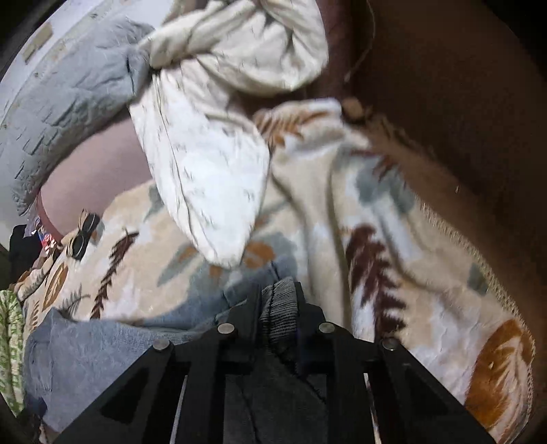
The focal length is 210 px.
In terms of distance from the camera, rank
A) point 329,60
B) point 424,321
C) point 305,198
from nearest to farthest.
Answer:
point 424,321
point 305,198
point 329,60

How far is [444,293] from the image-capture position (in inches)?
4.54

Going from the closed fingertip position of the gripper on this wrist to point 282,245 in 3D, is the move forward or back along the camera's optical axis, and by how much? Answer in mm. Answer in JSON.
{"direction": "forward", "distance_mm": 74}

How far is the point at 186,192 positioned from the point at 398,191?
0.24 m

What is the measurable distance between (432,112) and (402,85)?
72 mm

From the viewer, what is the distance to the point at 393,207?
0.16 meters

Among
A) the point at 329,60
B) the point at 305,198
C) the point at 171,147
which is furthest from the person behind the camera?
the point at 329,60

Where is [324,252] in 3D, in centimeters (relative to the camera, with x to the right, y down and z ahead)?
(4.4, 1.6, 17.1)

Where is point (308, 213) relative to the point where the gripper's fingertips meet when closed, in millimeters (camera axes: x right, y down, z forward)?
(32, -55, 60)

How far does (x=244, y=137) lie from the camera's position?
26.6cm

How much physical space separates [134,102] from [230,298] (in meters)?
0.39

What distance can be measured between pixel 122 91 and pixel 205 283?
37.7 centimetres

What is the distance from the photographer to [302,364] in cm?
6.5

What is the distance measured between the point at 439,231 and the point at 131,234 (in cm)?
40.2

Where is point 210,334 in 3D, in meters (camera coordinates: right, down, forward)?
(-0.025, 0.041, 0.075)

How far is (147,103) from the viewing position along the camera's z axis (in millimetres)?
270

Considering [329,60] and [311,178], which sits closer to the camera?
[311,178]

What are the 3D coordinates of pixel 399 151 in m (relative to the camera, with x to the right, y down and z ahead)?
(0.171, -0.110, 0.226)

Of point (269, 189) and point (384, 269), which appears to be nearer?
point (384, 269)

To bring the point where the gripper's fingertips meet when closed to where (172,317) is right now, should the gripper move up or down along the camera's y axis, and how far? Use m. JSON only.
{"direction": "down", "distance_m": 0.047}

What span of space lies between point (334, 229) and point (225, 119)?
232mm

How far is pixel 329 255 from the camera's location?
0.17 m

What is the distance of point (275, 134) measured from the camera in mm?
249

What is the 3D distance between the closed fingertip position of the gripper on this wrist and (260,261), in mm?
70

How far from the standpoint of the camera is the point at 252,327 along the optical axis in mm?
82

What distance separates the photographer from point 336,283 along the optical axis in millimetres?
158

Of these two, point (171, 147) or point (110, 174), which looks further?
point (110, 174)
